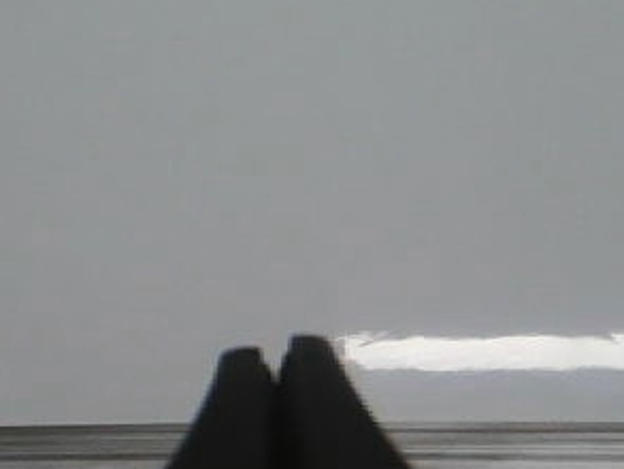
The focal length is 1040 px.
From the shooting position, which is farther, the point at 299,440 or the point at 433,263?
the point at 433,263

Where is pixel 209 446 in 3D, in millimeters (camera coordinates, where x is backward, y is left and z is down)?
(-92, 9, 18)

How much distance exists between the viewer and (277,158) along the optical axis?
0.347m

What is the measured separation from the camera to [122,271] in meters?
0.351

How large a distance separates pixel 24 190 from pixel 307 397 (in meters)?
0.280

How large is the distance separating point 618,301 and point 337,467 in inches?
10.07

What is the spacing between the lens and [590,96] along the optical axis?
0.333 metres

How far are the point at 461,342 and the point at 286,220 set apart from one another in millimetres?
68

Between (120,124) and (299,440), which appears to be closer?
(299,440)

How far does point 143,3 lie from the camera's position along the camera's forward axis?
14.24 inches

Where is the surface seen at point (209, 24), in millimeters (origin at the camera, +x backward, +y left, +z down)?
(-356, 36, -73)

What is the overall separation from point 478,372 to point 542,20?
0.376 ft

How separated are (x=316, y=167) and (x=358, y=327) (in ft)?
0.176

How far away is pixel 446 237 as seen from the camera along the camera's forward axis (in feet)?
1.102

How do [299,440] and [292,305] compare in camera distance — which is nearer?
[299,440]

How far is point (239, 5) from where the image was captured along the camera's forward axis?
35.5 centimetres

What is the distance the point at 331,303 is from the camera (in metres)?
0.340

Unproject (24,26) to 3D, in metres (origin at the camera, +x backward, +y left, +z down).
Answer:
(-0.368, 0.104, -0.075)

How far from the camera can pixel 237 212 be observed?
13.66 inches

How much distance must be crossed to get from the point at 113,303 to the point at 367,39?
0.123 metres

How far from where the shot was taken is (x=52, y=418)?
34.9 centimetres
